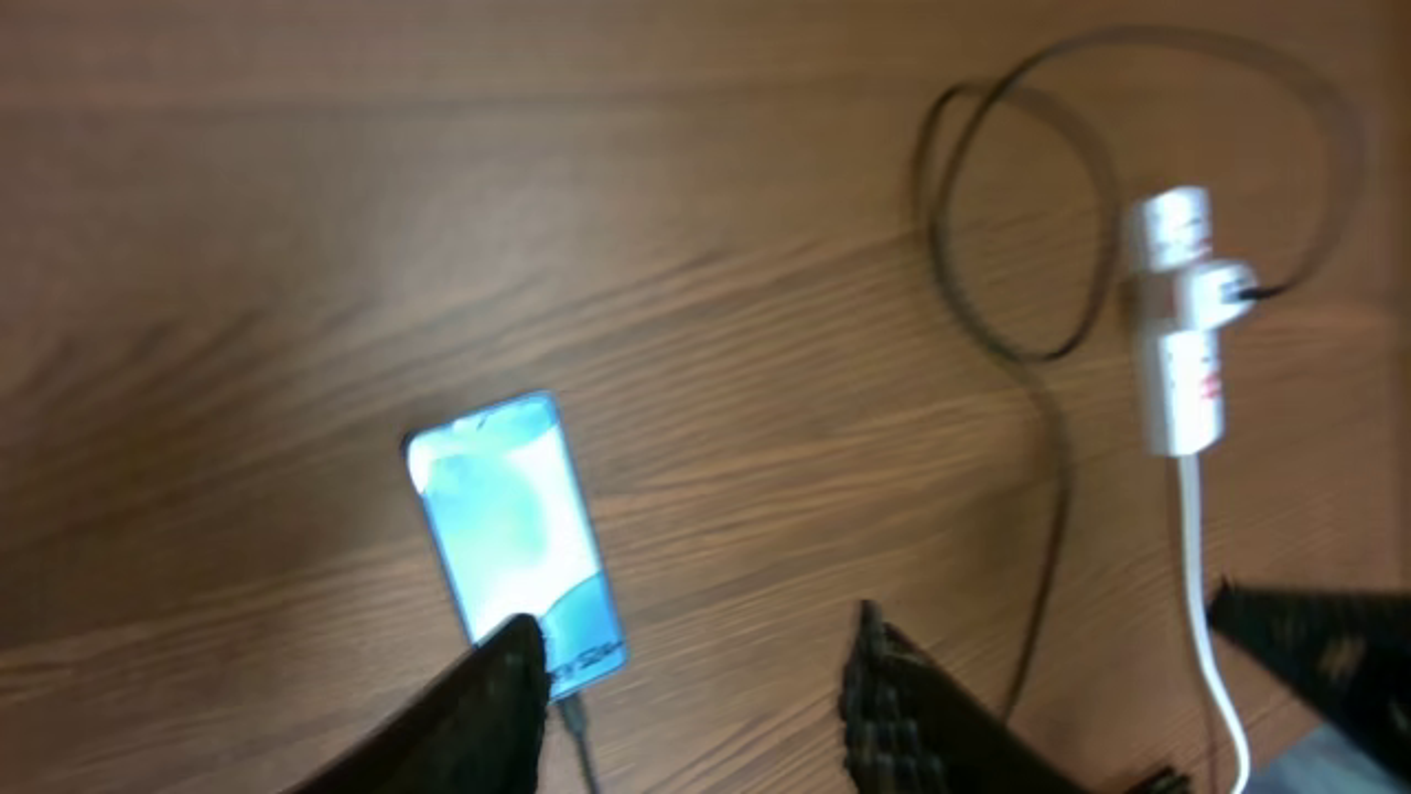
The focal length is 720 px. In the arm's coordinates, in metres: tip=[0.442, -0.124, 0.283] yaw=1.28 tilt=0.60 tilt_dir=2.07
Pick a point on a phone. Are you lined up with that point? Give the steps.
Phone: at (488, 462)
Spot straight below the gripper: (453, 443)
Offset right in the image ~ 0.016 m
Offset up in the image ~ -0.010 m
Image right, in the arm's axes = (cos(yaw), sin(yaw)) = (cos(1.28), sin(1.28)) = (0.287, 0.958)
Image up, in the arm's axes = (-sin(yaw), cos(yaw)) = (-0.958, 0.287)
Move = offset right * image right + offset up * image up = 0.016 * (0.287, 0.958) + (-0.010) * (-0.958, 0.287) = (0.014, 0.012) m
New position = tip + move = (0.442, -0.124) + (0.014, 0.012) = (0.456, -0.112) m
Length of the move = sqrt(0.014**2 + 0.012**2) = 0.018 m
Lined up (within 0.02 m)? 0.018 < 0.02, so yes
